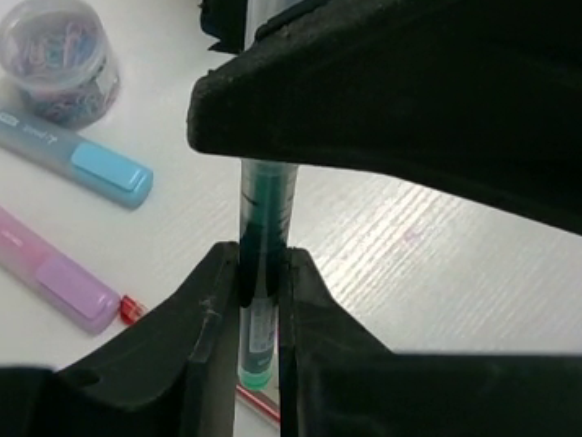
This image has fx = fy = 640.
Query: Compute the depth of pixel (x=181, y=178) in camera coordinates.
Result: That's 37.5 cm.
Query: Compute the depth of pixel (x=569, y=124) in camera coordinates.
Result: That's 8.4 cm.
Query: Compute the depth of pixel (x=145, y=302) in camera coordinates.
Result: That's 35.0 cm.
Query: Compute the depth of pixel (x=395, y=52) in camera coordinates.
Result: That's 7.6 cm.
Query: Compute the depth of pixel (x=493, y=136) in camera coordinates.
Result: That's 8.7 cm.
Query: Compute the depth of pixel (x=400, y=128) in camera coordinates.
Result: That's 8.7 cm.
